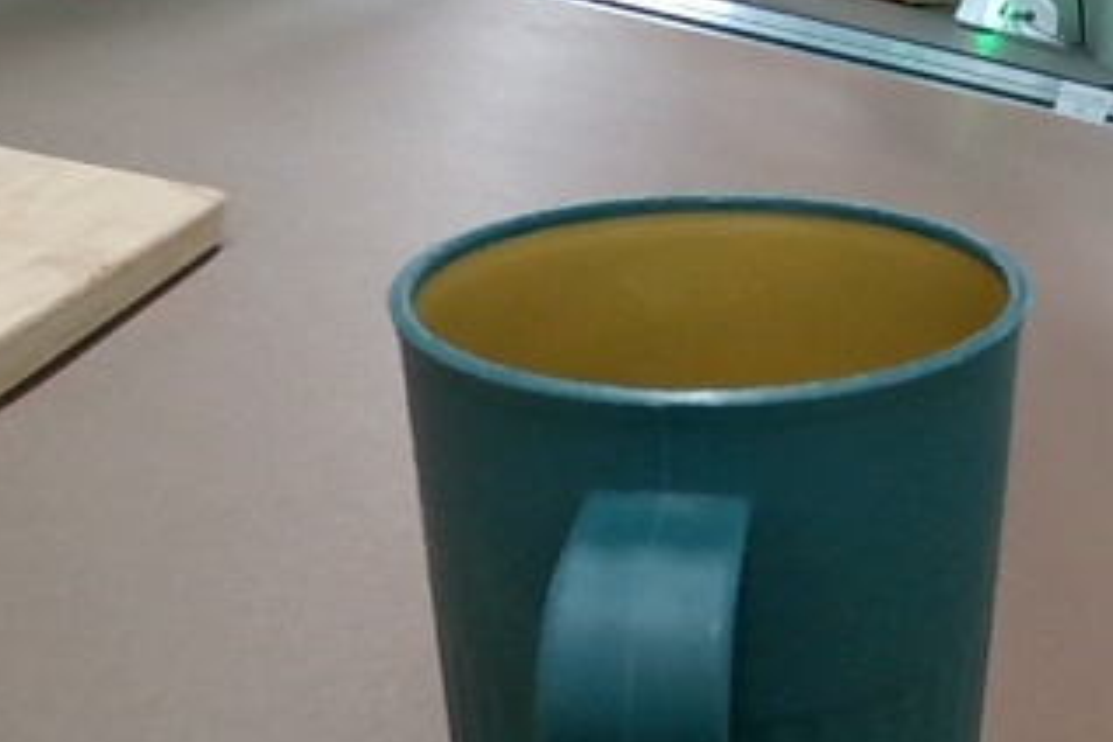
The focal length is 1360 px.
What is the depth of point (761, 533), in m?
0.144
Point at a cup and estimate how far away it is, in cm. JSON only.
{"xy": [708, 421], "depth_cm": 13.9}
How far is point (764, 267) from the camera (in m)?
0.201
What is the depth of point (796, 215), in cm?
19.9
